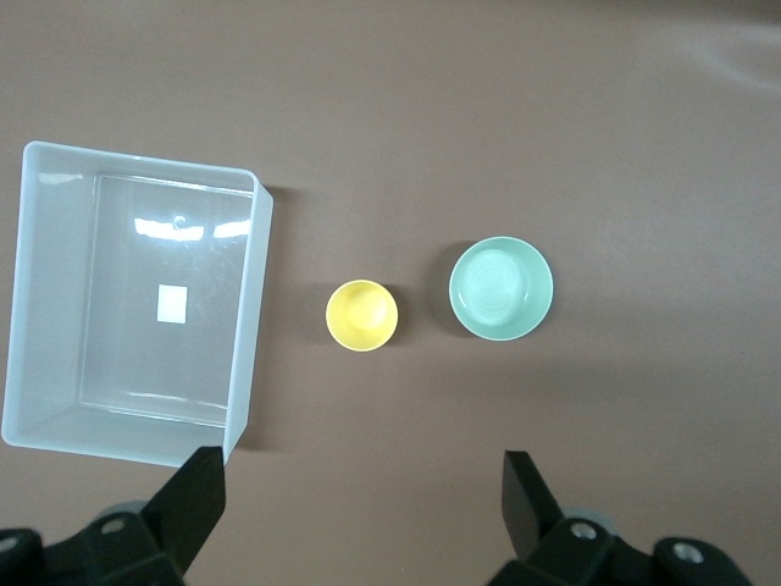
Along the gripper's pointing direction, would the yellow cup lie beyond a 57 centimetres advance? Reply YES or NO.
NO
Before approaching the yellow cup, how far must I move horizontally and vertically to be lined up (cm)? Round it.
3 centimetres left and 0 centimetres up, then it's aligned.
